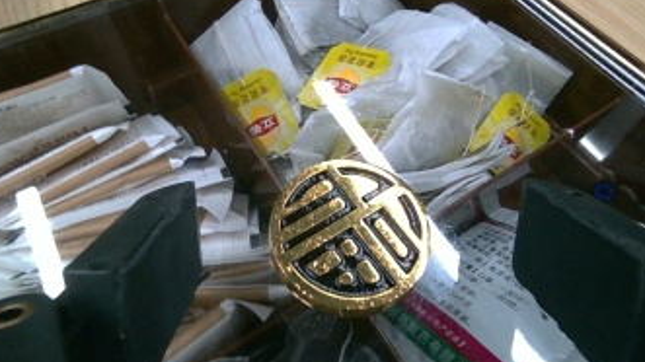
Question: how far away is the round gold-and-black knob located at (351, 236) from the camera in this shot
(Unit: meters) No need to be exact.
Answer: From the lens, the round gold-and-black knob located at (351, 236) is about 0.09 m away.

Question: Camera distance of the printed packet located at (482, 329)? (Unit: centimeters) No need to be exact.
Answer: Relative to the camera, the printed packet located at (482, 329) sits at a depth of 12 cm.

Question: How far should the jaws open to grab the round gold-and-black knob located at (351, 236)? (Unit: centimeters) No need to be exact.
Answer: Width-wise, the round gold-and-black knob located at (351, 236) comes in at 3 cm.

